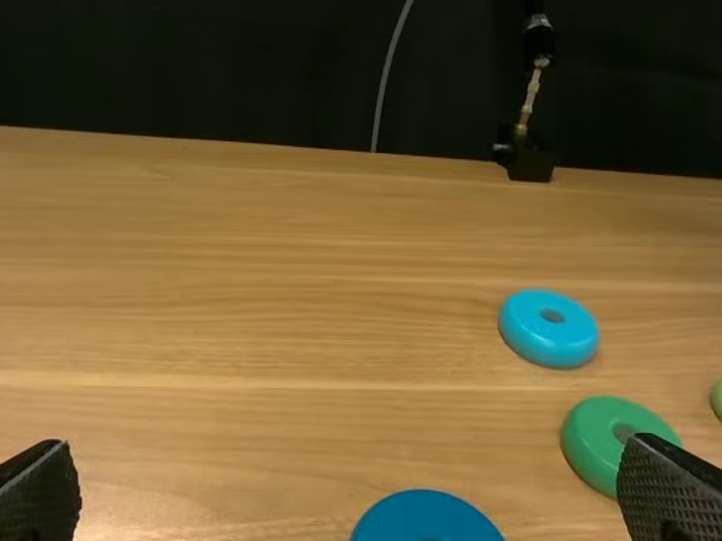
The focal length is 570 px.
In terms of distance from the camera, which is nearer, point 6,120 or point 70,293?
point 70,293

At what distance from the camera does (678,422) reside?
0.326m

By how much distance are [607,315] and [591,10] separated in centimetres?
42.9

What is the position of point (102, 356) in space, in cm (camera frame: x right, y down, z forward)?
(-14.2, 4.7, 30.7)

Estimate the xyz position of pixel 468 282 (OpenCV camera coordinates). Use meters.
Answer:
(0.079, 0.009, 0.421)

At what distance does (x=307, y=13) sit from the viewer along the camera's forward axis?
0.621 m

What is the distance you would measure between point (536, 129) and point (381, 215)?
343 millimetres

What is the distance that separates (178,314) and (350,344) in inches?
4.21

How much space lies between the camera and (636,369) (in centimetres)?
36.1

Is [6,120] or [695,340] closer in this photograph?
[695,340]

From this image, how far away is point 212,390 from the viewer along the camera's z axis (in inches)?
11.73

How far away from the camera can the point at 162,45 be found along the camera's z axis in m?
0.618

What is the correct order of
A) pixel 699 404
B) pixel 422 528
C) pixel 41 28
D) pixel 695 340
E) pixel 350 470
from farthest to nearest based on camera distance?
pixel 41 28, pixel 695 340, pixel 699 404, pixel 350 470, pixel 422 528

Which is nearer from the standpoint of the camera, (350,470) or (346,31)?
(350,470)

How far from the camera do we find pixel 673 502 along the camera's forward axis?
2.74 inches

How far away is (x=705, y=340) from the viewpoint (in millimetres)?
399

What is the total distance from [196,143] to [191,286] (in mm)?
249

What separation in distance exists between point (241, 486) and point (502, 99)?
0.580 m

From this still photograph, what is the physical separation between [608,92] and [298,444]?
63.4 cm

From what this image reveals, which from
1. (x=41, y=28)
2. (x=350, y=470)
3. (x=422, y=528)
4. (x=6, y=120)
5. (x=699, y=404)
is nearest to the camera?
(x=422, y=528)

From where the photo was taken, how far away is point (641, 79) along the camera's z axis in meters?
0.711

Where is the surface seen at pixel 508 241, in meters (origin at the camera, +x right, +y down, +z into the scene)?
(0.123, -0.024, 0.483)

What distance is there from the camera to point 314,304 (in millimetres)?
373
